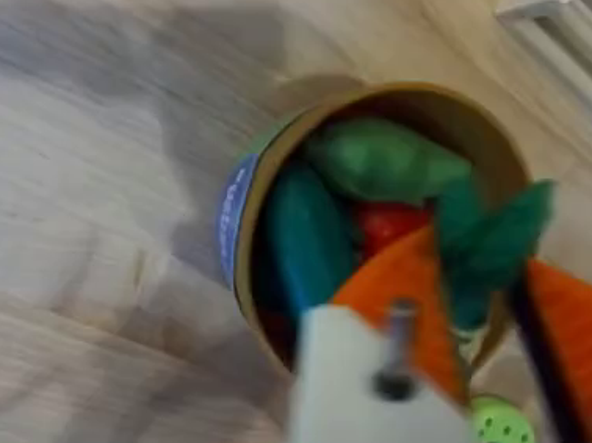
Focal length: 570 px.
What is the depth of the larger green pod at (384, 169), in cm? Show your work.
True span ≈ 3.5 cm
Opposite edges: (371, 201), (403, 125)
Span in the image = sqrt((403 - 371)^2 + (201 - 125)^2) = 82 px
Distance from the camera = focal length * true span / span in the image = 570 * 3.5 / 82 = 24.3 cm
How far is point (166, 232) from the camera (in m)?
0.288
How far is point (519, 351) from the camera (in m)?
0.403
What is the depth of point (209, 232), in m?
0.296
